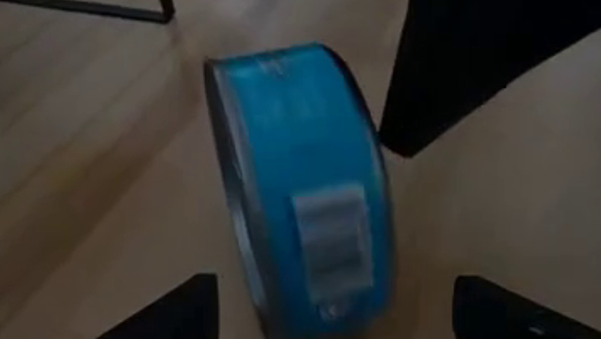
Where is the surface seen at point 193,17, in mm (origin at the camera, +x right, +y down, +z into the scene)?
(-67, -95, 352)

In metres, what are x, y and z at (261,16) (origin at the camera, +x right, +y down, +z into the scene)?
(-0.024, -0.094, 0.345)

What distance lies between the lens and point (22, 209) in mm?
230

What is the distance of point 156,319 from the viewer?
0.266 feet

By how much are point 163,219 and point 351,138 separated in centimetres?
11.6

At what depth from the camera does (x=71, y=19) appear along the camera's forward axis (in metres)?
0.362

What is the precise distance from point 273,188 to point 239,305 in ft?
0.246

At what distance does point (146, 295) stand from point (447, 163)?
0.437 feet

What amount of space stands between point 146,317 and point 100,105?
0.225 meters

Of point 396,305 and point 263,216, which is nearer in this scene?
point 263,216

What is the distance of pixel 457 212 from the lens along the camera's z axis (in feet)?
0.697

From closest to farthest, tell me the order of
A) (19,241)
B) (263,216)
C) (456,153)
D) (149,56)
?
(263,216), (19,241), (456,153), (149,56)

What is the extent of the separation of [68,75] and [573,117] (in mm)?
263

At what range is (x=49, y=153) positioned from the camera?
0.848 feet

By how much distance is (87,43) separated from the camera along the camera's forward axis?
0.337 meters

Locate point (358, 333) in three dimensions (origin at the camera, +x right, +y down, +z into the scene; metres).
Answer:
(0.019, 0.053, 0.176)

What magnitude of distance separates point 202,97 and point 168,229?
9.1cm

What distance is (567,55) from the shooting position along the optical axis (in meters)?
0.289

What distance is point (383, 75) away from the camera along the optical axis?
0.287 metres

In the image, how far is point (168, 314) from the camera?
84 millimetres

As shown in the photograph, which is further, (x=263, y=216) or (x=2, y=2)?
(x=2, y=2)

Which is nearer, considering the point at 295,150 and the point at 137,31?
the point at 295,150

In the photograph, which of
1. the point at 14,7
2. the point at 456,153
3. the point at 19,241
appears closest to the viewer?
the point at 19,241
